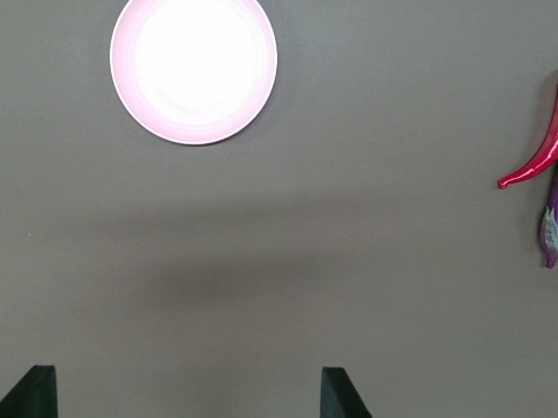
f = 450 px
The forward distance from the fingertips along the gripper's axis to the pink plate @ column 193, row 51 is 15 inches.
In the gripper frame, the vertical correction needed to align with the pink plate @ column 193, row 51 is 8 inches up.
